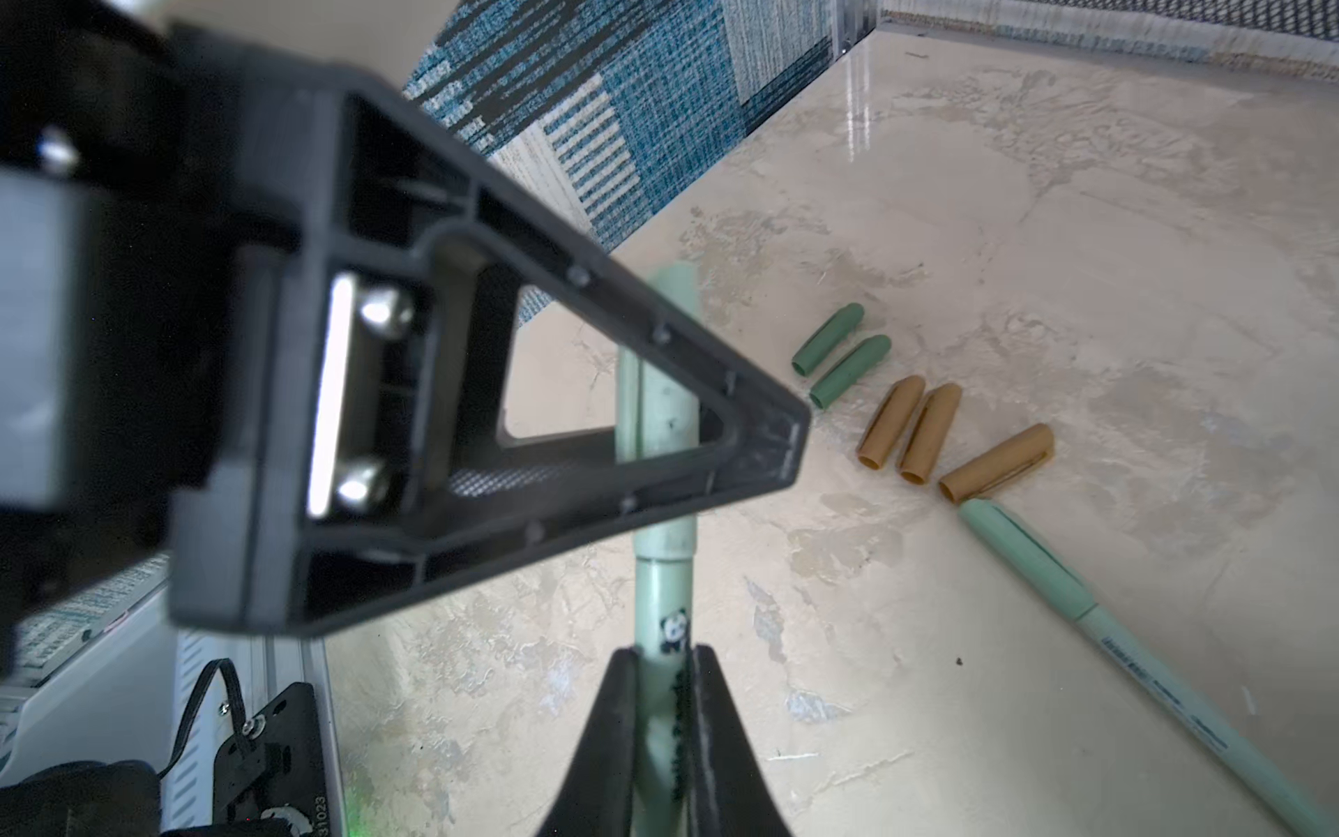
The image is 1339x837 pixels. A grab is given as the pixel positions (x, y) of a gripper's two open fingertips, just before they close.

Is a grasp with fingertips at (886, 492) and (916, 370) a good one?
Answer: Yes

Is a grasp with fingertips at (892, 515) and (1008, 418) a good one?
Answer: No

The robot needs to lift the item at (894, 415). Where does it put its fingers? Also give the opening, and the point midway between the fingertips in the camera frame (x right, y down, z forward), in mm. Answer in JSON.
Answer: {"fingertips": [[852, 474], [965, 386]], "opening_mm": 81, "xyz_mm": [140, 9, 268]}

